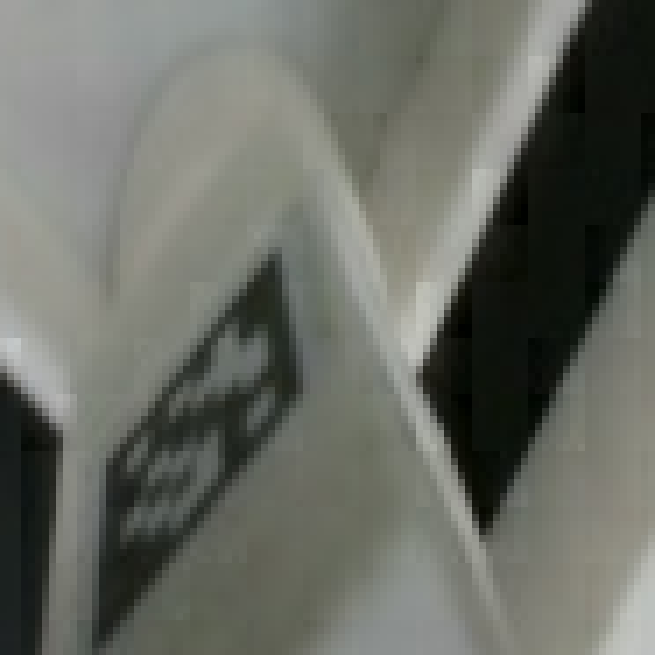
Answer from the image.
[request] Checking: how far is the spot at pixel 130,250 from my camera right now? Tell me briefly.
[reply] Roughly 14.5 centimeters.
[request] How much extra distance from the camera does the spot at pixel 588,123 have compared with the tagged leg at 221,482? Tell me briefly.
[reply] Looks like 7.9 centimeters.
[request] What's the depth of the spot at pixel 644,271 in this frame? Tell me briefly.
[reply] Somewhere near 16.6 centimeters.
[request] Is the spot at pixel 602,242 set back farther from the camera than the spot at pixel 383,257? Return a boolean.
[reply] True
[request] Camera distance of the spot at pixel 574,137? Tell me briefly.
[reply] That's 16.4 centimeters.
